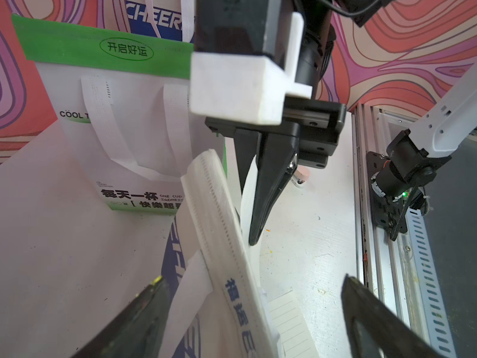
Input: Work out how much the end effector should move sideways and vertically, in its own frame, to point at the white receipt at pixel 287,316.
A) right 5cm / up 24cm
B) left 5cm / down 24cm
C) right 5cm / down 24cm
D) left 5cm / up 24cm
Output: C
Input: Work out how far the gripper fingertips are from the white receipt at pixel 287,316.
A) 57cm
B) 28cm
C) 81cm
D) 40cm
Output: B
